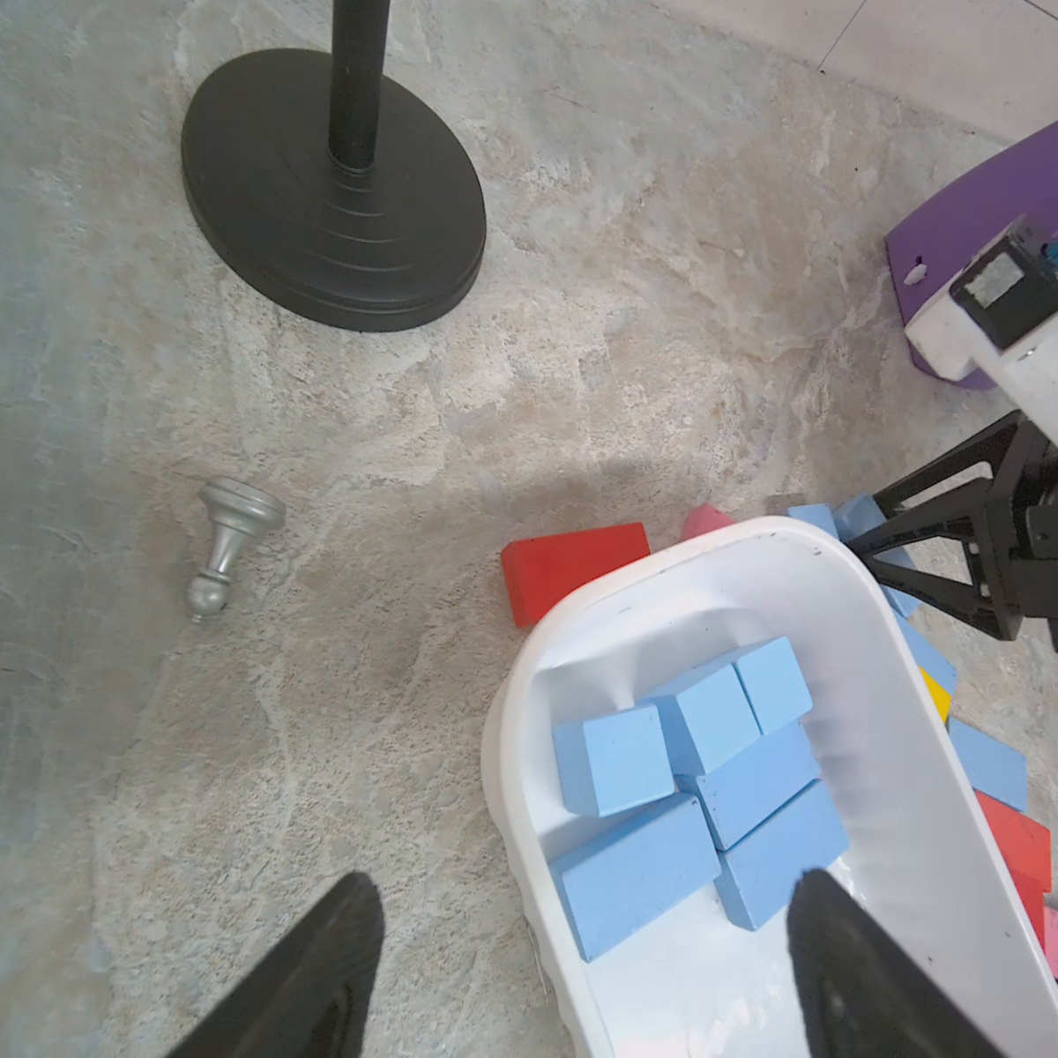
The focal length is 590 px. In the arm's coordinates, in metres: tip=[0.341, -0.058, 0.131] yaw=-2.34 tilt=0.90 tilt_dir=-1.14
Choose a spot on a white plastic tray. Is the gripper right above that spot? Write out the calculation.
White plastic tray: at (693, 989)
Going straight down, the gripper lands at: (442, 838)
Offset right in the picture ≈ 0.095 m
Offset up in the picture ≈ -0.051 m
Picture right, in the arm's axes = (cos(yaw), sin(yaw)) = (cos(-2.34), sin(-2.34)) = (-0.696, -0.718)
Picture up, in the arm's axes = (-sin(yaw), cos(yaw)) = (0.718, -0.696)
Move = offset right * picture right + offset up * picture up = 0.095 * (-0.696, -0.718) + (-0.051) * (0.718, -0.696) = (-0.103, -0.033) m
New position = tip + move = (0.341, -0.058) + (-0.103, -0.033) = (0.238, -0.091) m
Distance to move = sqrt((-0.103)^2 + (-0.033)^2) = 0.108 m
Lined up (within 0.02 m)? 0.108 >= 0.02, so no
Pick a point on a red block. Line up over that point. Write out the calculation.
Red block: at (552, 567)
Going straight down, the gripper lands at: (442, 838)
Offset right in the picture ≈ 0.030 m
Offset up in the picture ≈ 0.086 m
Picture right, in the arm's axes = (cos(yaw), sin(yaw)) = (cos(-2.34), sin(-2.34)) = (-0.696, -0.718)
Picture up, in the arm's axes = (-sin(yaw), cos(yaw)) = (0.718, -0.696)
Move = offset right * picture right + offset up * picture up = 0.030 * (-0.696, -0.718) + 0.086 * (0.718, -0.696) = (0.041, -0.081) m
New position = tip + move = (0.341, -0.058) + (0.041, -0.081) = (0.382, -0.139) m
Distance to move = sqrt(0.041^2 + (-0.081)^2) = 0.091 m
Lined up already (within 0.02 m)? 0.091 >= 0.02, so no
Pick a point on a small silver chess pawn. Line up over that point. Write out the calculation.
Small silver chess pawn: at (246, 512)
Going straight down, the gripper lands at: (442, 838)
Offset right in the picture ≈ -0.071 m
Offset up in the picture ≈ 0.087 m
Picture right, in the arm's axes = (cos(yaw), sin(yaw)) = (cos(-2.34), sin(-2.34)) = (-0.696, -0.718)
Picture up, in the arm's axes = (-sin(yaw), cos(yaw)) = (0.718, -0.696)
Move = offset right * picture right + offset up * picture up = -0.071 * (-0.696, -0.718) + 0.087 * (0.718, -0.696) = (0.112, -0.010) m
New position = tip + move = (0.341, -0.058) + (0.112, -0.010) = (0.453, -0.068) m
Distance to move = sqrt(0.112^2 + (-0.010)^2) = 0.112 m
Lined up already (within 0.02 m)? 0.112 >= 0.02, so no
